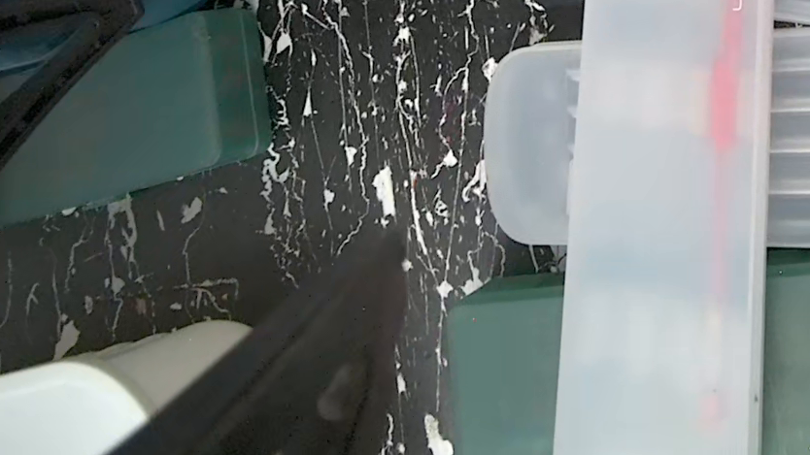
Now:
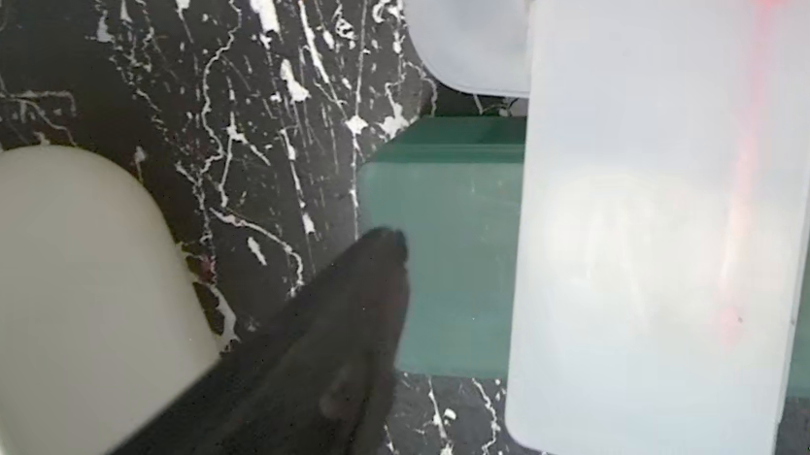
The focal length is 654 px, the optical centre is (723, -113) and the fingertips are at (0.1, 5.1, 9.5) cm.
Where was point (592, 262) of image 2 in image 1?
[612, 369]
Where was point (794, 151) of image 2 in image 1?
[743, 257]
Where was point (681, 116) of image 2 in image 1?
[670, 241]
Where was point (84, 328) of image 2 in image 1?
out of view
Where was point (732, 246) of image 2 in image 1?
[710, 345]
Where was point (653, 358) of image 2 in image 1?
[657, 442]
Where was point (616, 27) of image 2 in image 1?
[625, 178]
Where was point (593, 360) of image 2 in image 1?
[614, 448]
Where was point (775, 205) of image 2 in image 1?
[737, 304]
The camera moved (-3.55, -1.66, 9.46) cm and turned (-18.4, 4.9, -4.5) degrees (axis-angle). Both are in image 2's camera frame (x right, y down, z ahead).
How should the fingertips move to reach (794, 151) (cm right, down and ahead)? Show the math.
In image 1: (743, 257)
Lens distortion: small, but non-square pixels can throw off triangulation
Depth by eye ≈ 15.5 cm
Right of the camera ≈ 1.7 cm
Down from the camera ≈ 5.8 cm
From the fingertips = (right, down, depth) - fingertips = (1.7, 5.8, 15.5) - (0.1, 5.1, 9.5) = (1.6, 0.7, 6.0) cm
Would the fingertips close on that exact spot? no
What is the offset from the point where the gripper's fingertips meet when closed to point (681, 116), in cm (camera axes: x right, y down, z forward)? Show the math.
In image 1: (670, 241)
Lens distortion: small, but non-square pixels can throw off triangulation
Depth by eye ≈ 15.8 cm
Right of the camera ≈ -1.0 cm
Down from the camera ≈ 5.2 cm
From the fingertips = (right, down, depth) - fingertips = (-1.0, 5.2, 15.8) - (0.1, 5.1, 9.5) = (-1.1, 0.1, 6.3) cm
Would the fingertips close on that exact spot? no
